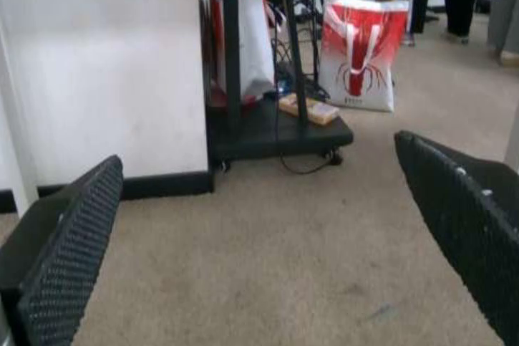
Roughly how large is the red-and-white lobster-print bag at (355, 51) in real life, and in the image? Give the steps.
True span ~ 25.5 cm
Edge pixels: (322, 48), (393, 56)
Span in the image = sqrt((393 - 322)**2 + (56 - 48)**2) = 71 px
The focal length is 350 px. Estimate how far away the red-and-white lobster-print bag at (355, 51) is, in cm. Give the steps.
Depth = focal length * true span / span in the image = 350 * 25.5 / 71 = 125.7 cm
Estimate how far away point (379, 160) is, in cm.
105.7
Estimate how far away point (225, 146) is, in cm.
100.0
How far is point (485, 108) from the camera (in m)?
1.357
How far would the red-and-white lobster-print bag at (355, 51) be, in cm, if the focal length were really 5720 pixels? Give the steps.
Depth = focal length * true span / span in the image = 5720 * 25.5 / 71 = 2054.4 cm
